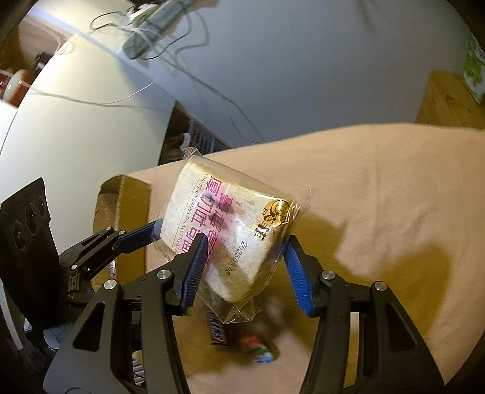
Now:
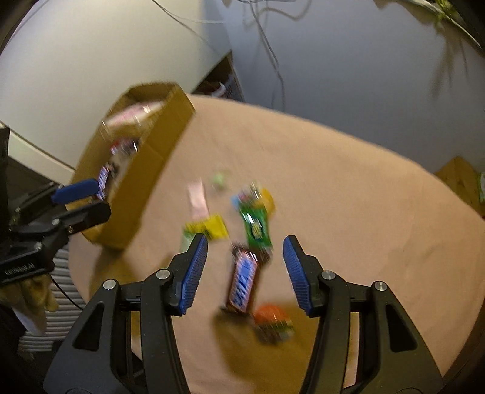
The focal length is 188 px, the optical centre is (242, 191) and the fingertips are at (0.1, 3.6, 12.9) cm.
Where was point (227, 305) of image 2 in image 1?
[213, 340]
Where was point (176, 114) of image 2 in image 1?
[131, 198]
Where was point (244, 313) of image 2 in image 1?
[230, 345]
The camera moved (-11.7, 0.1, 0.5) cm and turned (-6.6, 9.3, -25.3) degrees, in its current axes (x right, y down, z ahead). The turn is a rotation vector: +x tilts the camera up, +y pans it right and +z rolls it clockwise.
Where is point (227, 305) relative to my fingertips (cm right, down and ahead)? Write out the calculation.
Same point in image 1: (213, 340)
Lens distortion: too large to triangulate
Depth ~ 17.1 cm
Right of the camera ~ -1.7 cm
Down from the camera ~ 12.1 cm
Offset = (right, down, depth) - fingertips = (-1.7, 12.1, 17.1) - (0.1, 3.6, 12.9) = (-1.8, 8.5, 4.2) cm
Between the fingers? no
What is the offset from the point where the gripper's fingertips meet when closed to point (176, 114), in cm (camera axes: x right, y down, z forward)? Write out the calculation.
Same point in image 1: (131, 198)
Lens distortion: too large to triangulate
Depth ~ 23.8 cm
Right of the camera ~ -9.5 cm
Down from the camera ~ -11.0 cm
Offset = (right, down, depth) - fingertips = (-9.5, -11.0, 23.8) - (0.1, 3.6, 12.9) = (-9.6, -14.6, 10.9) cm
Between the fingers? no
